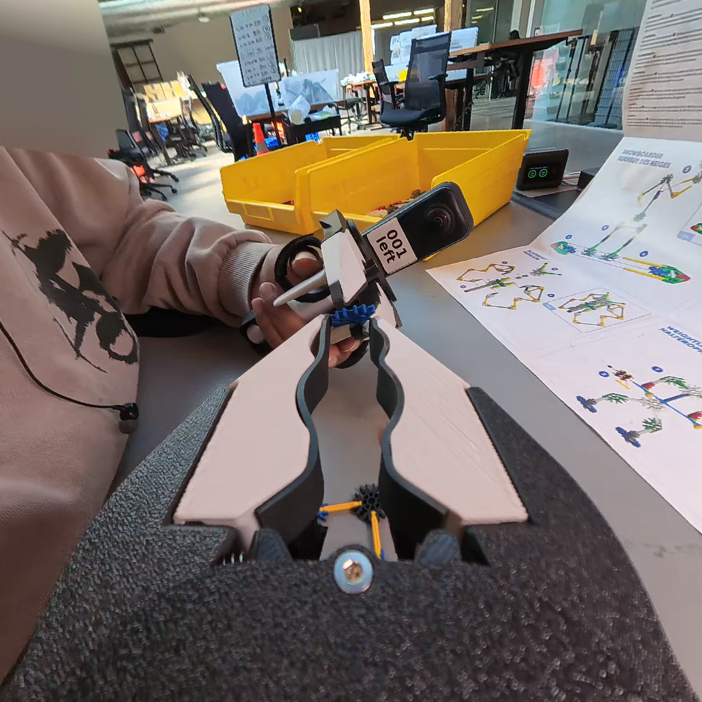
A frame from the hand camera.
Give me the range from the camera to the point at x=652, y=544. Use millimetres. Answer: Around 165 millimetres.
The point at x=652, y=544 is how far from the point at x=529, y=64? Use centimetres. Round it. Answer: About 368 centimetres, straight-line.
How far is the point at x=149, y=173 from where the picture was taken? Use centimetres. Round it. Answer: Roughly 416 centimetres from the viewpoint.
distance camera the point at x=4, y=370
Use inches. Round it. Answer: I'd estimate 8 inches.
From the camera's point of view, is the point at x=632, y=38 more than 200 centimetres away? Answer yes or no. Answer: Yes.
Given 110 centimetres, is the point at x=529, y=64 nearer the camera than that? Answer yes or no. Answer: No.
